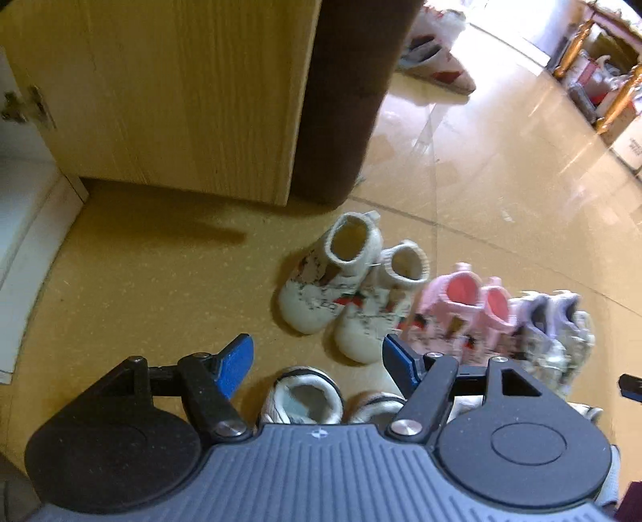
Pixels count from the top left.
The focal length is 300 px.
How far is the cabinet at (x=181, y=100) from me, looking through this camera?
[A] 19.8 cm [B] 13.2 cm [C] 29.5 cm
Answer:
[A] 19.8 cm
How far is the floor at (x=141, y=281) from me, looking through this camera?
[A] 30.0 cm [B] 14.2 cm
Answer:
[A] 30.0 cm
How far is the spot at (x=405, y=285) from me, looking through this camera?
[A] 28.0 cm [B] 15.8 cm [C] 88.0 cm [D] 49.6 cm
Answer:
[A] 28.0 cm
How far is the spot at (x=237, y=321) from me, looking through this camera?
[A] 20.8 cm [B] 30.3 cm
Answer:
[B] 30.3 cm
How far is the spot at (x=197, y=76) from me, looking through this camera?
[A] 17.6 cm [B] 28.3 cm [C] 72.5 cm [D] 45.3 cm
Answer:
[A] 17.6 cm
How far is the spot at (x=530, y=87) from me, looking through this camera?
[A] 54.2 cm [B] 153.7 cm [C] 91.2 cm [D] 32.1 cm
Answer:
[C] 91.2 cm
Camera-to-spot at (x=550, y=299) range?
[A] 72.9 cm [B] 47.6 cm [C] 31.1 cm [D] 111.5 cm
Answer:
[C] 31.1 cm
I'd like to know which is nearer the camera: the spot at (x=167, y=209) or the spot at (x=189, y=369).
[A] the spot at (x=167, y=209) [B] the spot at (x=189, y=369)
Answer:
[B] the spot at (x=189, y=369)
